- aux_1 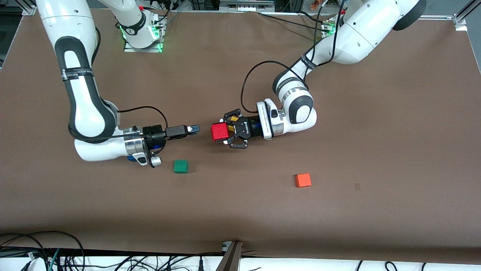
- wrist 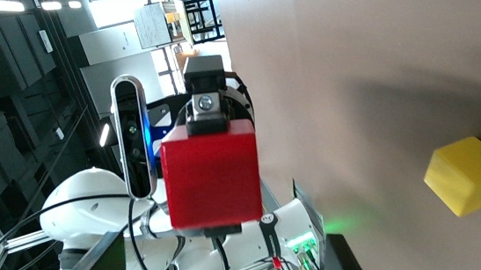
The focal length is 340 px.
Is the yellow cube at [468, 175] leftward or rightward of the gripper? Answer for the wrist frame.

right

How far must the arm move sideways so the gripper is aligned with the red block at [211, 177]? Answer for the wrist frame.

1.8 centimeters to the left

